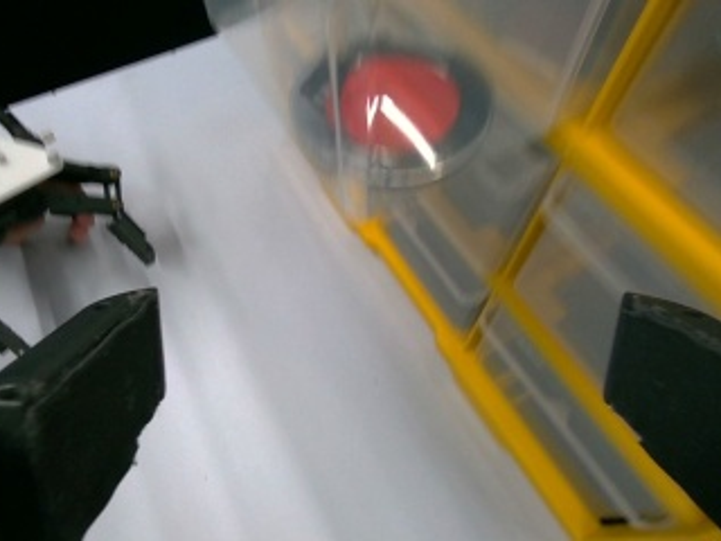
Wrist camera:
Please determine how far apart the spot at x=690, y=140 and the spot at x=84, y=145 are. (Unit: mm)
Roughly 471 millimetres.
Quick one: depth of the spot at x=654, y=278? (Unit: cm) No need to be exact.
Looks like 16 centimetres.
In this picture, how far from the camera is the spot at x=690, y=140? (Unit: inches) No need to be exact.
5 inches, roughly.
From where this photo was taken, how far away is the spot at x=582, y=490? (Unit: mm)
Depth: 274 millimetres.
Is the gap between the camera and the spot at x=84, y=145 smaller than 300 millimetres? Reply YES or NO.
NO
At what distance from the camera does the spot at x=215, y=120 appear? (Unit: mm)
It's 462 millimetres away.
